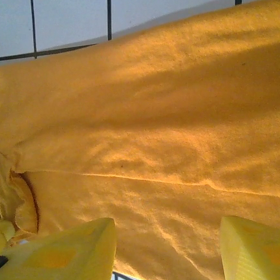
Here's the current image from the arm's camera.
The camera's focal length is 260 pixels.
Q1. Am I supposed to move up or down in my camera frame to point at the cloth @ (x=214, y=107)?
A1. Up.

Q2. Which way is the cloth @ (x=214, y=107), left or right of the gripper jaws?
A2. Right.

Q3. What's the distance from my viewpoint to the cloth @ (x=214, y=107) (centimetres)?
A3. 15.7 cm.

